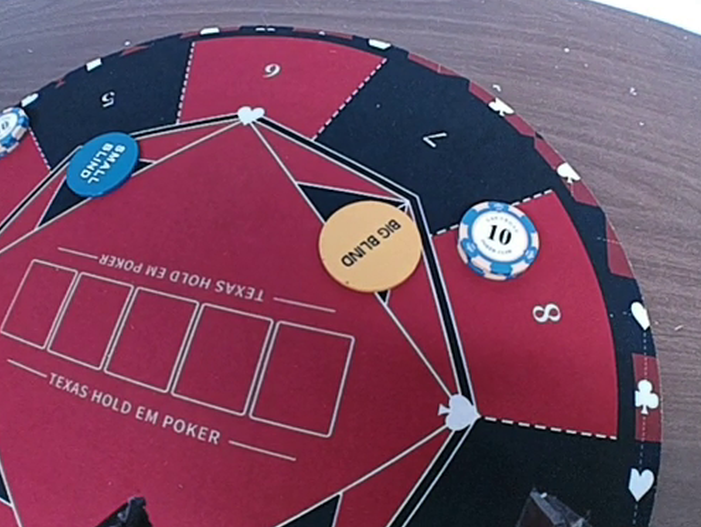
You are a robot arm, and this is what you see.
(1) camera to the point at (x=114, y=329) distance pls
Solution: Depth: 21 cm.
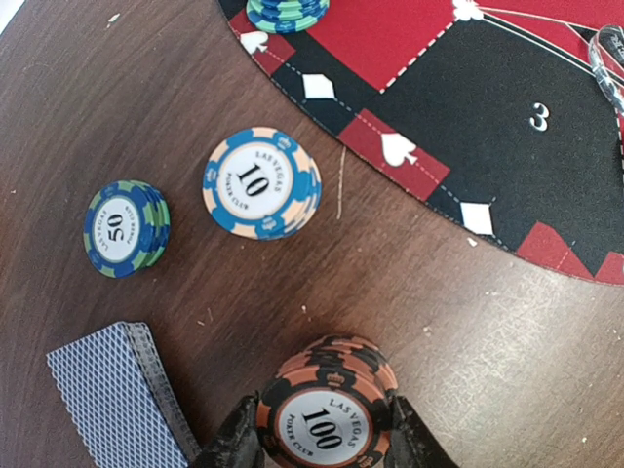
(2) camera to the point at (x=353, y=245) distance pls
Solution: Depth: 13 cm.
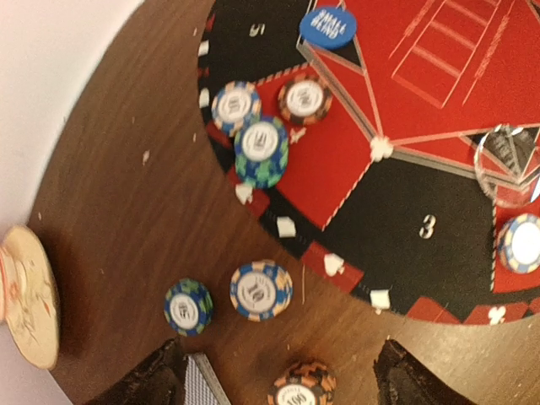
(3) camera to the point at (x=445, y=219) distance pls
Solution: Depth: 17 cm.
